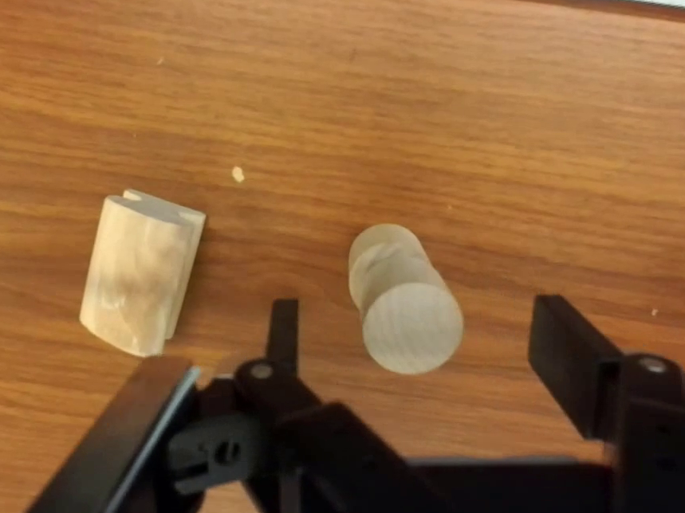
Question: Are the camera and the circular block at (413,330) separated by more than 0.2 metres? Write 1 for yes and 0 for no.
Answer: 0

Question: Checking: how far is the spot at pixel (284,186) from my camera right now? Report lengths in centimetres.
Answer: About 22 centimetres from the camera.

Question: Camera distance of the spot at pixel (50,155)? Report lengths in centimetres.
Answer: It's 22 centimetres away.

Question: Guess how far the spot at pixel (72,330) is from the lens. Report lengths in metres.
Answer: Somewhere near 0.24 metres.

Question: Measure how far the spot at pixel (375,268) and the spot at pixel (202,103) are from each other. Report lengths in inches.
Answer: approx 4 inches

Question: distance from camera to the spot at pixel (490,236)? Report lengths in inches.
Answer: Around 9 inches.

